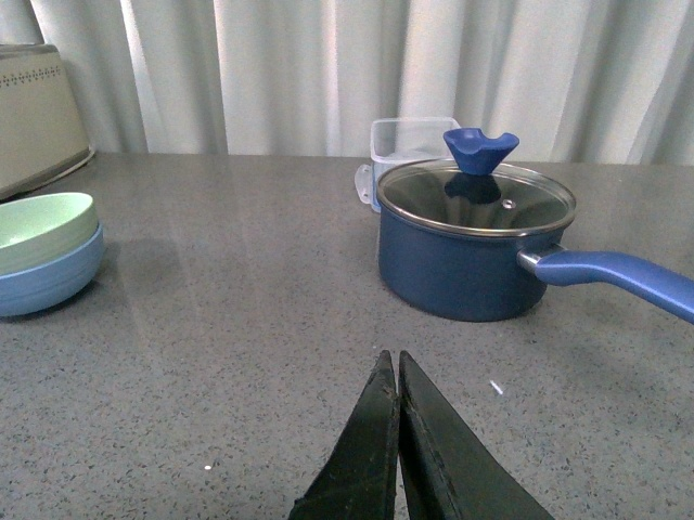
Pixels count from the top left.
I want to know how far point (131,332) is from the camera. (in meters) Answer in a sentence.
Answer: The camera sees point (131,332) at a depth of 0.358 m.
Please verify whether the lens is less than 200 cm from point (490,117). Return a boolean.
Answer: true
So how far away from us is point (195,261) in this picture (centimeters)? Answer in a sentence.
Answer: The distance between the lens and point (195,261) is 45.9 cm.
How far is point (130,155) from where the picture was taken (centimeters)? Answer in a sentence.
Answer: The range from the camera to point (130,155) is 79.6 cm.
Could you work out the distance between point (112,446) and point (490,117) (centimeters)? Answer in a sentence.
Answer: The vector from point (112,446) to point (490,117) has a length of 71.4 cm.
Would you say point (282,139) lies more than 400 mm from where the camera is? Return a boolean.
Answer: true
